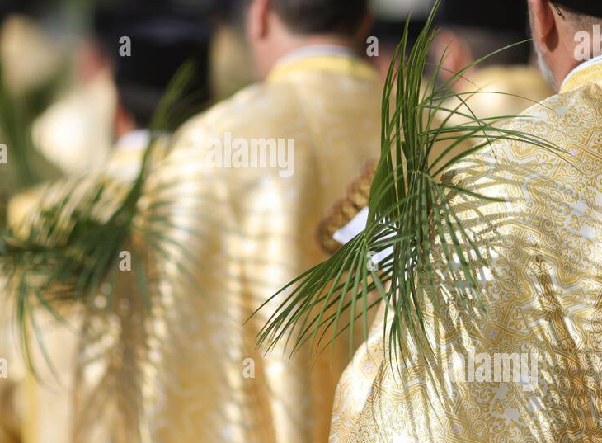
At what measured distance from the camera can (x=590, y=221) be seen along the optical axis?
2587 mm

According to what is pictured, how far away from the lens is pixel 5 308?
4175 millimetres

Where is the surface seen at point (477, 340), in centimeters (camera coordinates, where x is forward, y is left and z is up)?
(259, -27, -18)

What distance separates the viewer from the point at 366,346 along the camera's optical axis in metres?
2.75

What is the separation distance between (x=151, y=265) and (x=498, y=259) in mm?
1312

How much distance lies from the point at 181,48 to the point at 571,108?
2.03 metres

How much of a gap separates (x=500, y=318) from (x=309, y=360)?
43.8 inches

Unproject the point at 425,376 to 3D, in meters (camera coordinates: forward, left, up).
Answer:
(2.62, -0.19, -0.24)

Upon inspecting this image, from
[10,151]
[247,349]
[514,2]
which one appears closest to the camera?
[247,349]

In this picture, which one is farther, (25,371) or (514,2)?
(514,2)

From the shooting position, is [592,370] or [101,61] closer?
[592,370]

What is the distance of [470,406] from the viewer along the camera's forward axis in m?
2.61

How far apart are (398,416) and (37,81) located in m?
5.94

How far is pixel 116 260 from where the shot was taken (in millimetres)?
3768

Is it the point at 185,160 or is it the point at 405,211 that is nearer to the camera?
the point at 405,211

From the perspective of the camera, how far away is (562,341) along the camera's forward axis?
258cm

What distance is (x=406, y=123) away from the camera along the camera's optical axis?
269 cm

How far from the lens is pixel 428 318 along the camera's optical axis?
8.60 feet

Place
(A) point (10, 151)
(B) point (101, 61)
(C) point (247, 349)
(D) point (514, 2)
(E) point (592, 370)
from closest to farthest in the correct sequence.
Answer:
1. (E) point (592, 370)
2. (C) point (247, 349)
3. (A) point (10, 151)
4. (D) point (514, 2)
5. (B) point (101, 61)

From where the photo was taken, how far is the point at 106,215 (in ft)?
12.6

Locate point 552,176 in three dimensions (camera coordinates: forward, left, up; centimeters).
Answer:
(260, -39, 7)

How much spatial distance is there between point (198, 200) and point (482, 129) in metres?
1.15

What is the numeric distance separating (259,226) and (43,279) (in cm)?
53
